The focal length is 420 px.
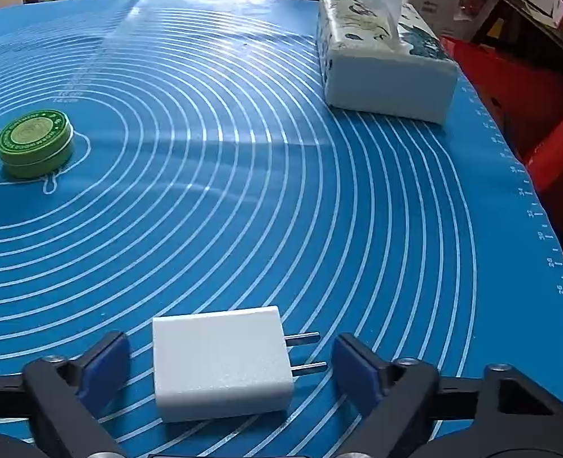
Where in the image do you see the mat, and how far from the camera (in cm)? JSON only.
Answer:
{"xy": [263, 186], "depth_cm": 22.1}

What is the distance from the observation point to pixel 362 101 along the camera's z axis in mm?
275

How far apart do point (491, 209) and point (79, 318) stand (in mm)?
227

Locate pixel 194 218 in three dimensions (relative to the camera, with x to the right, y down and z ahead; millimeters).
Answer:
(-42, -5, 202)

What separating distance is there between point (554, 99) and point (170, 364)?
0.957m

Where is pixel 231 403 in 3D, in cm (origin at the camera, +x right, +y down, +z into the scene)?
(-1.5, 5.5, 12.5)

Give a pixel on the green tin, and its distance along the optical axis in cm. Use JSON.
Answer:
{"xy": [35, 144], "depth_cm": 20.5}

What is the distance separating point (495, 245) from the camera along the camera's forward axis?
8.31 inches

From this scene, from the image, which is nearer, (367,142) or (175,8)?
(367,142)

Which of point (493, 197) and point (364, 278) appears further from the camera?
point (493, 197)

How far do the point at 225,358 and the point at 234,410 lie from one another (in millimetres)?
21

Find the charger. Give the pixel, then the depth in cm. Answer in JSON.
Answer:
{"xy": [221, 370], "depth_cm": 12.2}

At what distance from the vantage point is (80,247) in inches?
7.20

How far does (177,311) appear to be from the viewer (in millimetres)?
166

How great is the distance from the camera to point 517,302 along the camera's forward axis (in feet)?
0.610

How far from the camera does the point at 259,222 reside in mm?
204

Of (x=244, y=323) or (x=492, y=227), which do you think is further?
(x=492, y=227)

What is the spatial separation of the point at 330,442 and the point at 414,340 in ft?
0.189

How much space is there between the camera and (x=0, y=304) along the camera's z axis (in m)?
0.156

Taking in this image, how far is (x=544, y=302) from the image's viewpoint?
0.188 meters
